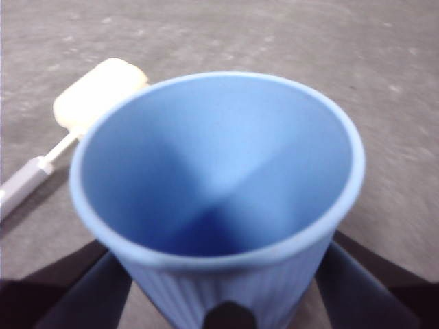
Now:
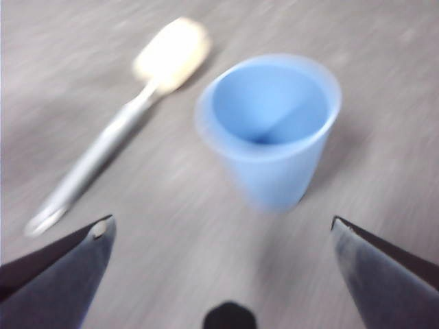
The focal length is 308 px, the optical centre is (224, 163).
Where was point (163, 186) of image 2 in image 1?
hidden
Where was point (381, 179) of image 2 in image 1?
hidden
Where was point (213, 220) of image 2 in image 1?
out of view
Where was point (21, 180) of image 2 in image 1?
out of view
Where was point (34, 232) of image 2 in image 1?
out of view
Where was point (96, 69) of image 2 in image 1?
[9, 116]
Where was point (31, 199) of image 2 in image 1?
out of view
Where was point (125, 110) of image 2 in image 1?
[20, 170]
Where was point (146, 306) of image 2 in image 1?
out of view
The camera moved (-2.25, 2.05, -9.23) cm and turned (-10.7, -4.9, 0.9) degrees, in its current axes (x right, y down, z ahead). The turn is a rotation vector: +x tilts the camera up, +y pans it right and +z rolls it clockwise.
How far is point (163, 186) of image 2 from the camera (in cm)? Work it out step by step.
Match in image 1: hidden, so can't triangulate
Depth ≈ 29.6 cm
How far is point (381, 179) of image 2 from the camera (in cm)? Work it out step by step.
Match in image 1: hidden, so can't triangulate
Depth ≈ 26.8 cm
